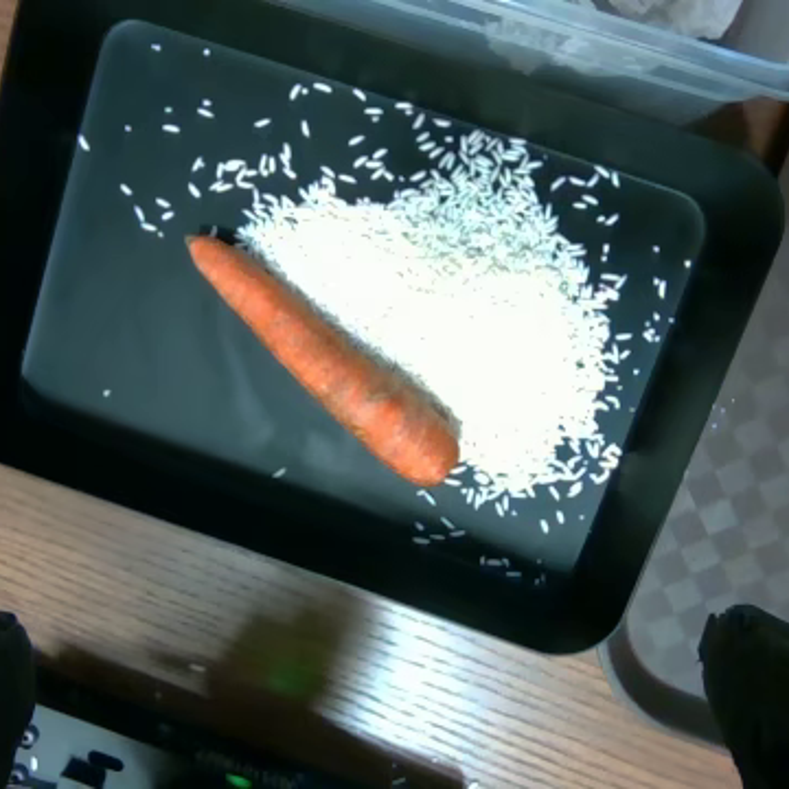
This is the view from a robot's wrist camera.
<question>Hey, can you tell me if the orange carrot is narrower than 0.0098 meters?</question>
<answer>No</answer>
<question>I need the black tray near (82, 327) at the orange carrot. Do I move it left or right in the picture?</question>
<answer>Right</answer>
